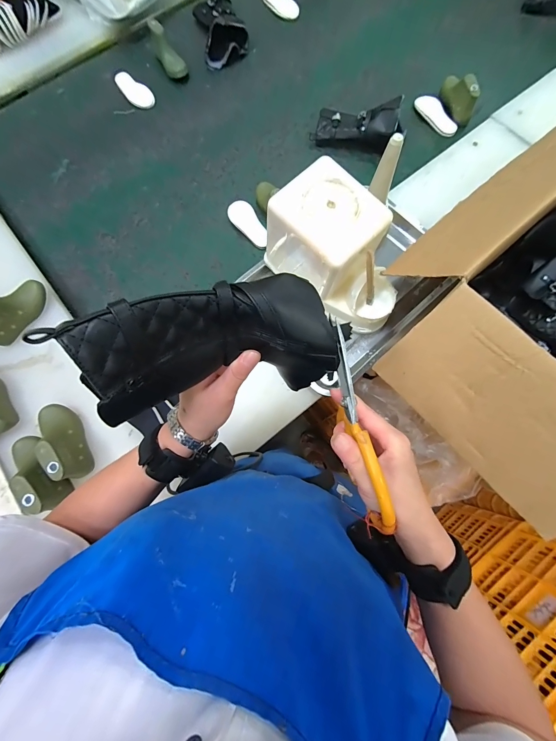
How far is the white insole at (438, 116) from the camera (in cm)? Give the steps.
Edges: (419, 96), (454, 135)
Real span: about 13.0 cm
Span in the image = sqrt((454 - 419)^2 + (135 - 96)^2) = 52 px
Focal length: about 300 px
Depth = focal length * real span / span in the image = 300 * 13.0 / 52 = 75.0 cm
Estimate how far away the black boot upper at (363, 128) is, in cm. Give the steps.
Edges: (311, 139), (400, 124)
Real span: about 21.4 cm
Span in the image = sqrt((400 - 311)^2 + (139 - 124)^2) = 90 px
Depth = focal length * real span / span in the image = 300 * 21.4 / 90 = 71.3 cm
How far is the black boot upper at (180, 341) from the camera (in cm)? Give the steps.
Edges: (24, 342), (313, 286)
Real span: about 22.5 cm
Span in the image = sqrt((313 - 24)^2 + (342 - 286)^2) = 294 px
Depth = focal length * real span / span in the image = 300 * 22.5 / 294 = 23.0 cm
